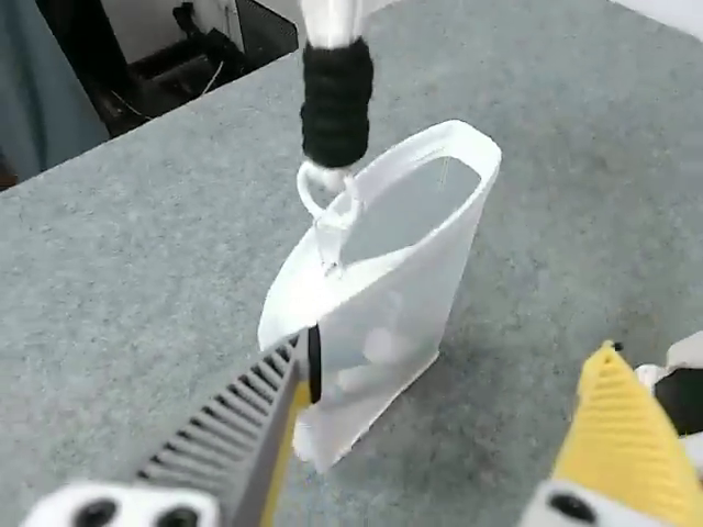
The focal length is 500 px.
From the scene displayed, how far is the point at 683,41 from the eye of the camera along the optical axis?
0.557 m

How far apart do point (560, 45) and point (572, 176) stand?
0.196m

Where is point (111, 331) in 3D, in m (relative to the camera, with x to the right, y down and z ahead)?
(-0.180, 0.058, 0.395)

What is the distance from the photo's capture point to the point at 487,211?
0.441 m

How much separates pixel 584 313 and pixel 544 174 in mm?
142

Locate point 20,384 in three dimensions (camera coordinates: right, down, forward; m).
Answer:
(-0.239, 0.096, 0.375)

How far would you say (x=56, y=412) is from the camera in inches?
14.26

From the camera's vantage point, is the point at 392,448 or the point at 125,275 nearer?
the point at 392,448

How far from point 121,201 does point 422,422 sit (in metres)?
0.332

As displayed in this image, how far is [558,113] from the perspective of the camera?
50.2 cm

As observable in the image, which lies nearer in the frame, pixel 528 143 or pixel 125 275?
pixel 125 275

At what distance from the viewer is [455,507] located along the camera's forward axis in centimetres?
31.6

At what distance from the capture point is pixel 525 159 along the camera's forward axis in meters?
0.471

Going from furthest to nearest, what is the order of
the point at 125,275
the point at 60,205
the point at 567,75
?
the point at 567,75
the point at 60,205
the point at 125,275

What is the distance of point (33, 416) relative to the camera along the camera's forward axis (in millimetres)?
361

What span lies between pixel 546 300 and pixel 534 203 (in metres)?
0.097

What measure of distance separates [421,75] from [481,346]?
0.318m

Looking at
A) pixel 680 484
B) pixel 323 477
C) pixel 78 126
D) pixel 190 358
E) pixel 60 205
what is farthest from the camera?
pixel 78 126

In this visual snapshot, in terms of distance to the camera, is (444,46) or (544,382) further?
(444,46)

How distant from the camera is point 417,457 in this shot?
0.333 meters

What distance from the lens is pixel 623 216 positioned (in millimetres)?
430

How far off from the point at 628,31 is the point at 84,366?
65.4cm

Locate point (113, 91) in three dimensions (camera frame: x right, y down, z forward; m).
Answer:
(-0.697, -0.510, 1.548)
